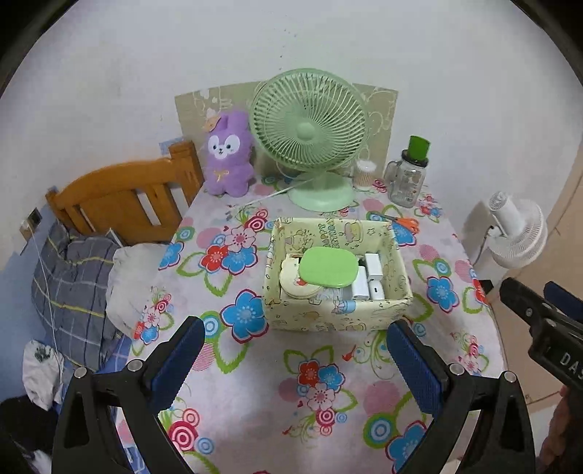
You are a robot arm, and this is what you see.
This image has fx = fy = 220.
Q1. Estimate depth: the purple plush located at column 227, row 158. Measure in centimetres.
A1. About 50.3 cm.

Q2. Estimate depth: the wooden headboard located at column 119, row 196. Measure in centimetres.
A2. About 64.0 cm.

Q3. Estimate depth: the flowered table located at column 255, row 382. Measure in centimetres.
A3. About 28.6 cm.

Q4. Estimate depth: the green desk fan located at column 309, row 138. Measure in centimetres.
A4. About 34.9 cm.

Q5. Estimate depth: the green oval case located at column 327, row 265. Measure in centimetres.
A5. About 34.8 cm.

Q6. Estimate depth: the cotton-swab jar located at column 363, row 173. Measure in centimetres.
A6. About 54.4 cm.

